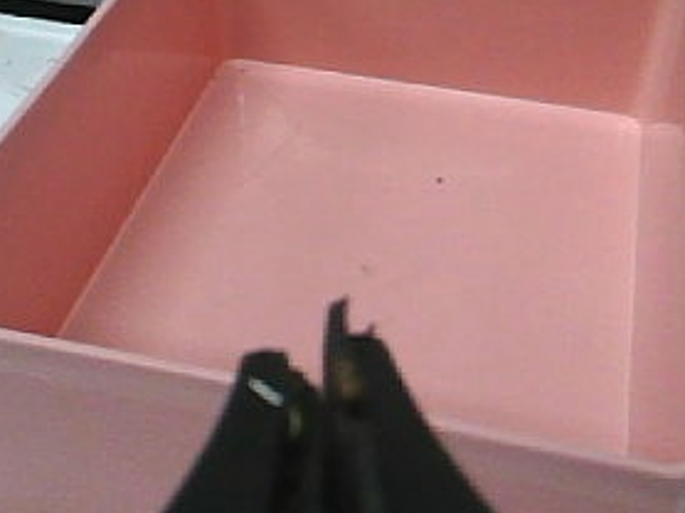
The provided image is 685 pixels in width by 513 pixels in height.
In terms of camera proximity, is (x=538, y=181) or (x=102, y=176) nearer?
(x=102, y=176)

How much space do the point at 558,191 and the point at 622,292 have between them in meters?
0.067

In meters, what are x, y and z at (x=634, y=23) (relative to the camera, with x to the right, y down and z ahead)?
(0.138, -0.110, 0.571)

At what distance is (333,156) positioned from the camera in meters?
0.572

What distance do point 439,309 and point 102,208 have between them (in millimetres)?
146

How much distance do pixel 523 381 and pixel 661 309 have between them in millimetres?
65

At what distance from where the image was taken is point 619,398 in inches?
18.47

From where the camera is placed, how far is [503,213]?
54.6 centimetres

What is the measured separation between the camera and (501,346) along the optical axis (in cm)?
48.6

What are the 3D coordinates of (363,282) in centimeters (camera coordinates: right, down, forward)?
(0.9, 1.0, 50.9)

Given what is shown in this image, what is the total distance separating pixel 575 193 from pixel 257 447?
1.573ft

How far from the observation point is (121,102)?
50.6cm

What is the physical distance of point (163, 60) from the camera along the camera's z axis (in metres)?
0.547

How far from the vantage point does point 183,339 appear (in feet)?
1.576

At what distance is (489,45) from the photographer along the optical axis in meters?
0.595

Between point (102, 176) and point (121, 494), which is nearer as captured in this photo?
point (121, 494)

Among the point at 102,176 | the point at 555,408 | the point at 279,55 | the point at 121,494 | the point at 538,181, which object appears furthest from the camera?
the point at 279,55

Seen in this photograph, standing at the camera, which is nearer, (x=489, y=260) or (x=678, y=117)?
(x=678, y=117)

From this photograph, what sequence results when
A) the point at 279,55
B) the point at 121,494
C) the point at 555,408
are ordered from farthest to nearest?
the point at 279,55 > the point at 555,408 > the point at 121,494

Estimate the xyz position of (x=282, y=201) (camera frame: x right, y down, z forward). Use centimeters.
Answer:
(-2.7, -2.5, 54.6)

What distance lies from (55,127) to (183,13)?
137 mm

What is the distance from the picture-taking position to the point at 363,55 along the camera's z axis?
0.614m

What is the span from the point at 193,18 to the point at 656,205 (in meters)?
0.233
